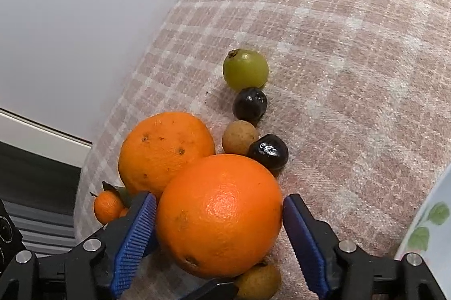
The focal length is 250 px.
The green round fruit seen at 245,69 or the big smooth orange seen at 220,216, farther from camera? Farther: the green round fruit
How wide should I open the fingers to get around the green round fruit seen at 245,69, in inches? 1.4in
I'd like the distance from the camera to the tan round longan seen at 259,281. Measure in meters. The depth is 0.116m.
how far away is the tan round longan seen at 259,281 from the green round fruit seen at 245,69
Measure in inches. Around 5.5in, point to point.
